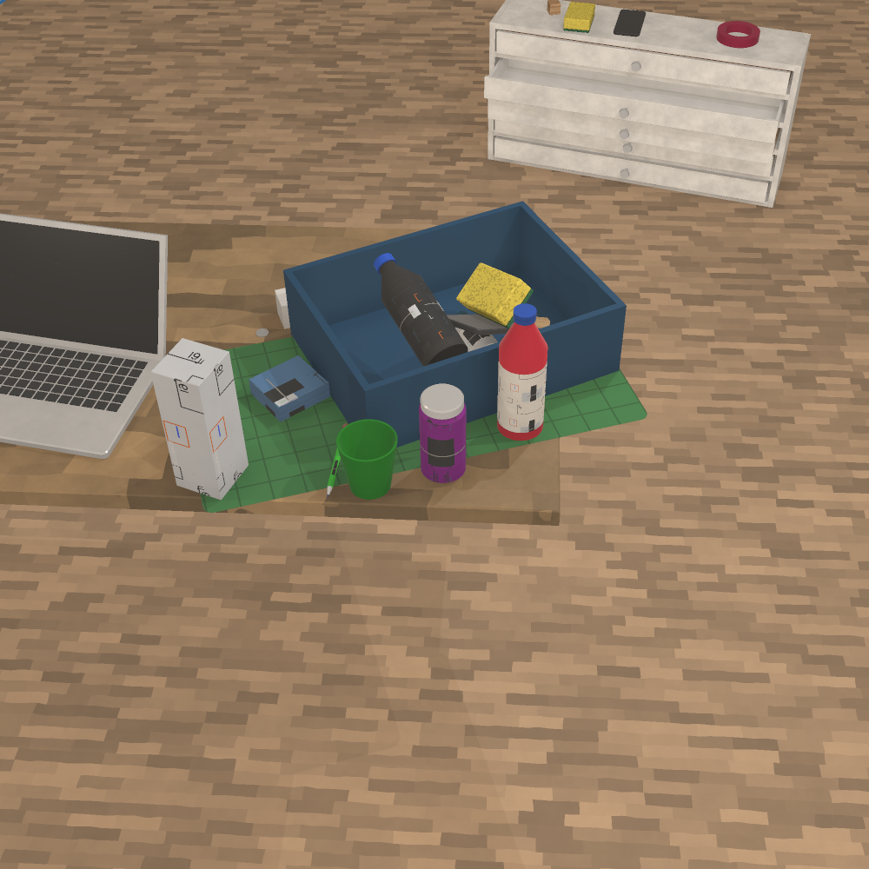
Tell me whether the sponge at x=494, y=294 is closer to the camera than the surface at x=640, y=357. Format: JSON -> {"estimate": true}
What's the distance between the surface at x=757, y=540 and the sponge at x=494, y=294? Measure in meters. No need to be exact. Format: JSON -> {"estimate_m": 1.1}
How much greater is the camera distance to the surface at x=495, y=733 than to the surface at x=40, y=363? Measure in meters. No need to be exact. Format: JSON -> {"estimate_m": 0.4}
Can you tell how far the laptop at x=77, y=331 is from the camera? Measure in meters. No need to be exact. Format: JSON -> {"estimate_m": 1.8}
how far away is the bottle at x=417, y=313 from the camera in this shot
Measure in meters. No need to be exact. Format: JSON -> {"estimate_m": 1.7}
